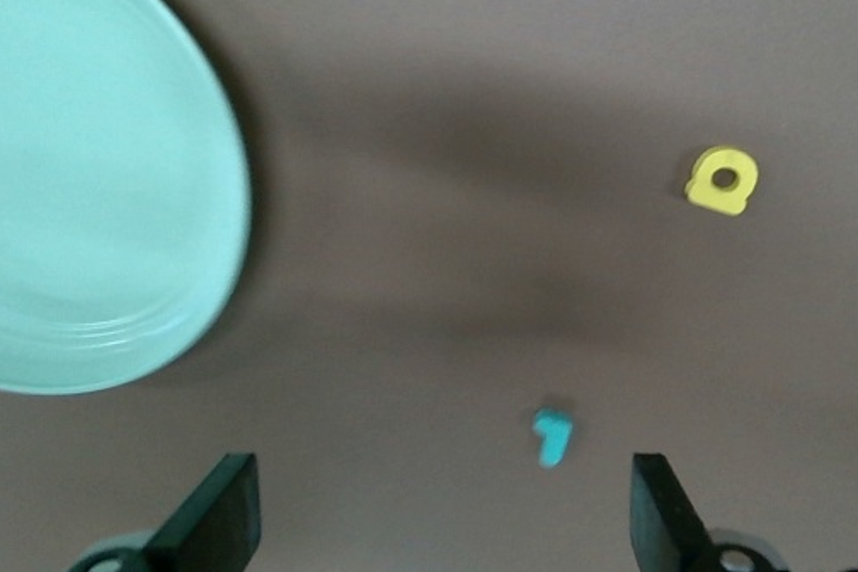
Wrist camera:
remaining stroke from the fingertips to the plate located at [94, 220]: 11.9 cm.
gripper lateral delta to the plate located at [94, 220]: Left by 15.7 cm.
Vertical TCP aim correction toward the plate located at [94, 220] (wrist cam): Up.
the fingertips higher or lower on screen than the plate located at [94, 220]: Lower.
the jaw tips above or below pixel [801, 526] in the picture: Above.
